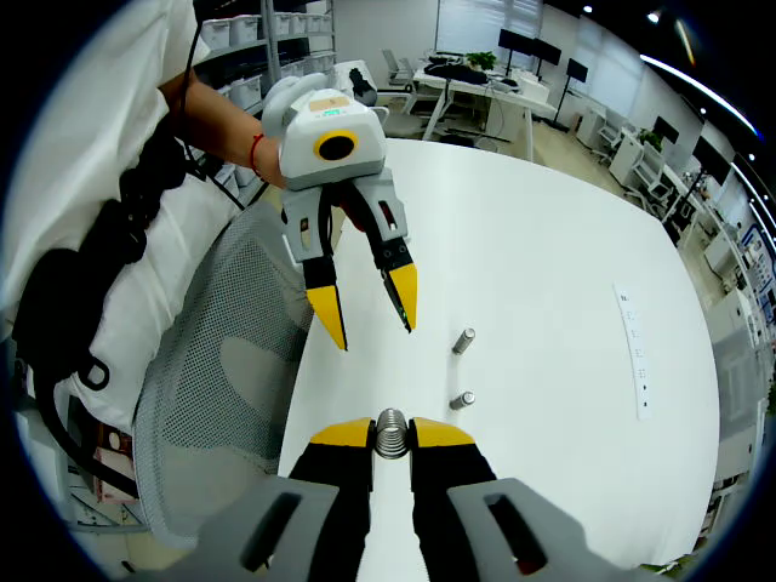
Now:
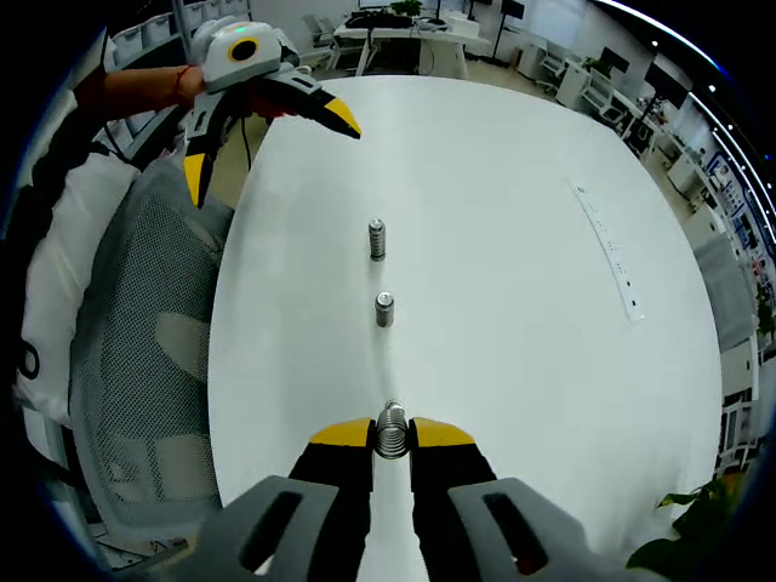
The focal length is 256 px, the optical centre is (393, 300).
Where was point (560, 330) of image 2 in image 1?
[578, 424]
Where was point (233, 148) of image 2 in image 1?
hidden
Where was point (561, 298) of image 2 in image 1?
[585, 398]
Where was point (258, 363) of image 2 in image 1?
[335, 414]
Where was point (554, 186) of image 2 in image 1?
[600, 291]
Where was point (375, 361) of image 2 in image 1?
hidden
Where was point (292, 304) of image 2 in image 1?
[375, 371]
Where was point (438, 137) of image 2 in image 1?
[512, 230]
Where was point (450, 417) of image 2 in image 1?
hidden
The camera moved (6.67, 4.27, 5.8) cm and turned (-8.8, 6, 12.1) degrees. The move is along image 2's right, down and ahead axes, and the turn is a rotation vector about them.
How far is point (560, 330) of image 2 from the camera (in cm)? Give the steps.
Same point in image 1: (578, 424)
Lens distortion: too large to triangulate
Depth ≈ 25.6 cm
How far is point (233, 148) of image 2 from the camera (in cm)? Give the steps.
Same point in image 1: hidden, so can't triangulate
Depth ≈ 152.7 cm
